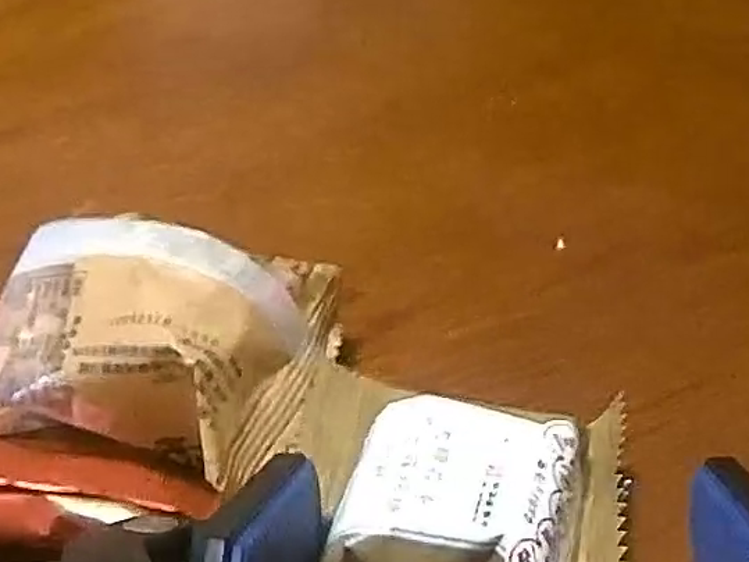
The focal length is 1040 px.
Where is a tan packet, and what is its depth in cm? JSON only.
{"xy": [147, 334], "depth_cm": 17.4}
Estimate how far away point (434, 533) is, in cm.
15.0
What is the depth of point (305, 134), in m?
0.302
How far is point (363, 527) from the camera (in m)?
0.152
